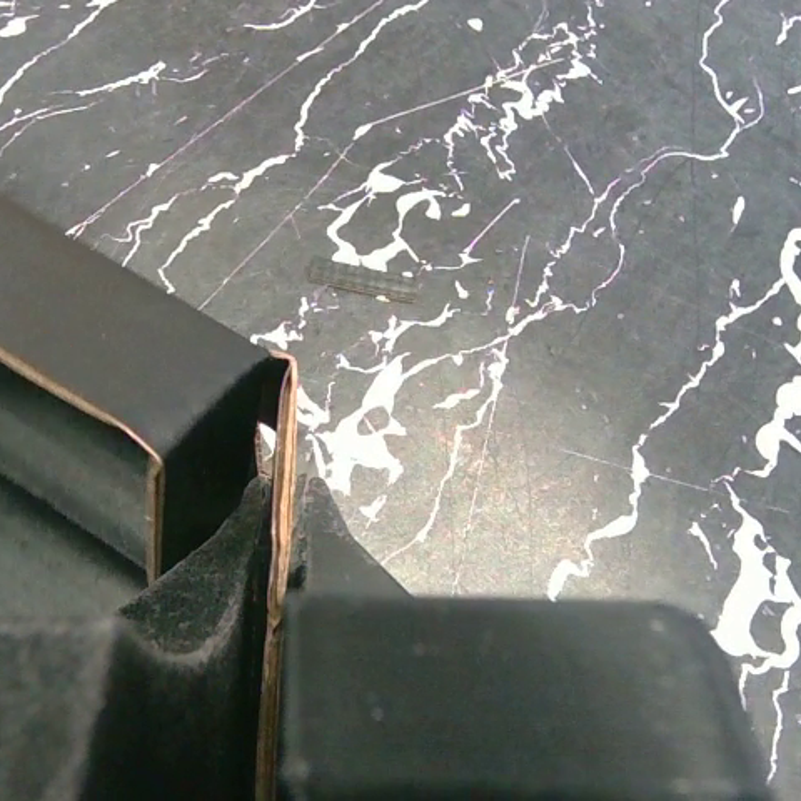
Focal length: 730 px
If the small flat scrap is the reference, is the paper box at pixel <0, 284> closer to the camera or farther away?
closer
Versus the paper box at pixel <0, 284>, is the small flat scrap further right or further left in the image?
right
